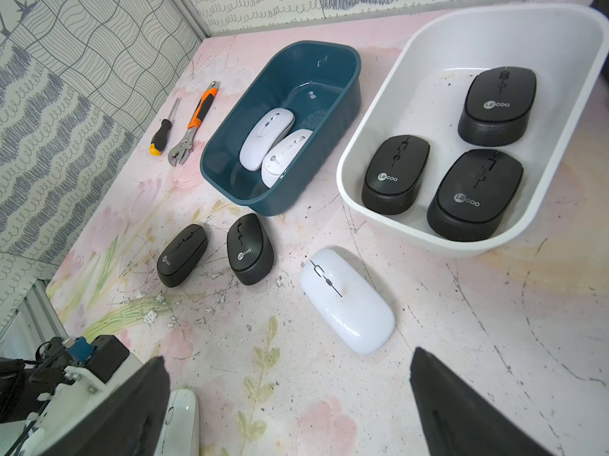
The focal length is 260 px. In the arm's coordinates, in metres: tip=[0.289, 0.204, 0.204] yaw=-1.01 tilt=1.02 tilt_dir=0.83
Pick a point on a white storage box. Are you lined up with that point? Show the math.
White storage box: pixel (556, 38)
Going straight down, the gripper lands at: (367, 371)
Offset right in the picture ≈ 0.221 m
Offset up in the picture ≈ 0.260 m
Picture right, in the arm's axes = (cos(yaw), sin(yaw)) = (cos(-1.01), sin(-1.01)) = (0.532, -0.847)
Picture up, in the arm's axes = (-sin(yaw), cos(yaw)) = (0.847, 0.532)
Move = offset right · picture right + offset up · picture up = 0.221 · (0.532, -0.847) + 0.260 · (0.847, 0.532) = (0.338, -0.049) m
Goal = tip + move = (0.289, 0.204) + (0.338, -0.049) = (0.627, 0.155) m
Distance to move = √(0.338² + (-0.049)²) = 0.342 m
Lined up (within 0.02 m)? 0.342 ≥ 0.02, so no
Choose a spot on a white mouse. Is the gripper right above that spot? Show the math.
White mouse: pixel (356, 311)
Going straight down, the gripper lands at: (367, 371)
Offset right in the picture ≈ 0.000 m
Offset up in the picture ≈ 0.049 m
Picture right, in the arm's axes = (cos(yaw), sin(yaw)) = (cos(-1.01), sin(-1.01)) = (0.532, -0.847)
Picture up, in the arm's axes = (-sin(yaw), cos(yaw)) = (0.847, 0.532)
Move = offset right · picture right + offset up · picture up = 0.000 · (0.532, -0.847) + 0.049 · (0.847, 0.532) = (0.042, 0.026) m
Goal = tip + move = (0.289, 0.204) + (0.042, 0.026) = (0.331, 0.230) m
Distance to move = √(0.042² + 0.026²) = 0.049 m
Lined up (within 0.02 m)? 0.049 ≥ 0.02, so no
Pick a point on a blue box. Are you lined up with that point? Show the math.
Blue box: pixel (307, 81)
Going straight down, the gripper lands at: (367, 371)
Offset right in the picture ≈ -0.038 m
Offset up in the picture ≈ 0.400 m
Picture right, in the arm's axes = (cos(yaw), sin(yaw)) = (cos(-1.01), sin(-1.01)) = (0.532, -0.847)
Picture up, in the arm's axes = (-sin(yaw), cos(yaw)) = (0.847, 0.532)
Move = offset right · picture right + offset up · picture up = -0.038 · (0.532, -0.847) + 0.400 · (0.847, 0.532) = (0.319, 0.245) m
Goal = tip + move = (0.289, 0.204) + (0.319, 0.245) = (0.608, 0.449) m
Distance to move = √(0.319² + 0.245²) = 0.402 m
Lined up (within 0.02 m)? 0.402 ≥ 0.02, so no
